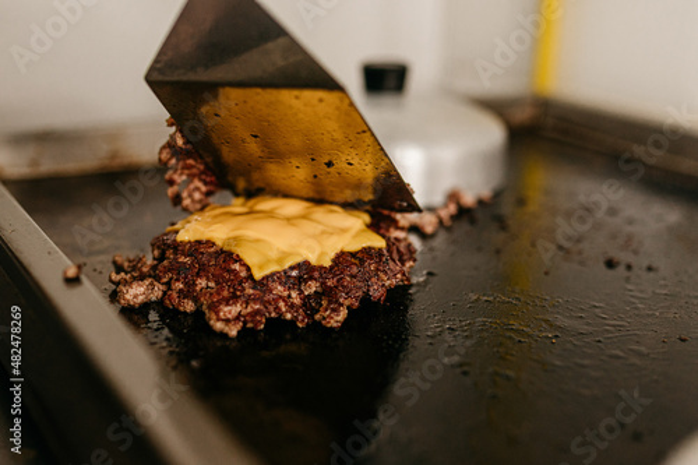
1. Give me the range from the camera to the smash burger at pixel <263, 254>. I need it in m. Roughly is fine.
0.40
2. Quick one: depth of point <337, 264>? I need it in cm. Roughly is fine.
41
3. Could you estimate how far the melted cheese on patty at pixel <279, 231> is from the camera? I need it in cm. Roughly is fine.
41
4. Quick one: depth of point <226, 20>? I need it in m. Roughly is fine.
0.39
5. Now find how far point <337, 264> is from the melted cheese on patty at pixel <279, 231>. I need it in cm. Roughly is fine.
3
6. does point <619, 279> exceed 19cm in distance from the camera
Yes.
